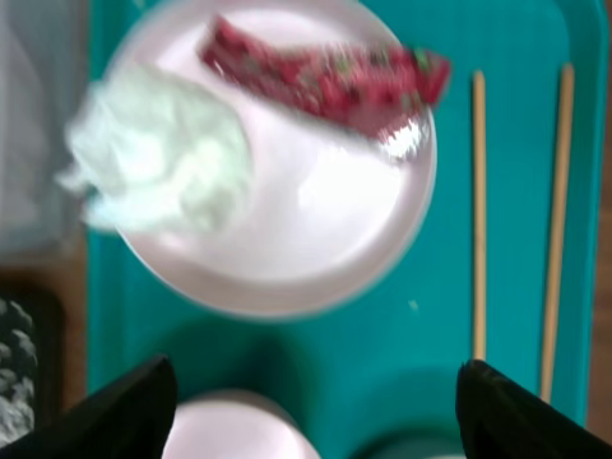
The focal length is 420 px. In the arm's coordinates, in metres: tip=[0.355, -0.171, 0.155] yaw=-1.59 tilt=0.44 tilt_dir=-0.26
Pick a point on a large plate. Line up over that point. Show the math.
Large plate: pixel (324, 230)
Going straight down, the gripper lands at: (286, 281)
Gap right in the picture: about 0.022 m
Gap up in the picture: about 0.030 m
Picture right, in the arm's axes = (cos(yaw), sin(yaw)) = (cos(-1.59), sin(-1.59)) = (-0.019, -1.000)
Picture up, in the arm's axes = (-sin(yaw), cos(yaw)) = (1.000, -0.019)
Move = gap right * picture right + gap up * picture up = 0.022 * (-0.019, -1.000) + 0.030 * (1.000, -0.019) = (0.030, -0.023) m
Goal = tip + move = (0.355, -0.171) + (0.030, -0.023) = (0.385, -0.194) m
Distance to move = sqrt(0.030^2 + (-0.023)^2) = 0.038 m
Lined up already (within 0.02 m)? 0.038 >= 0.02, so no
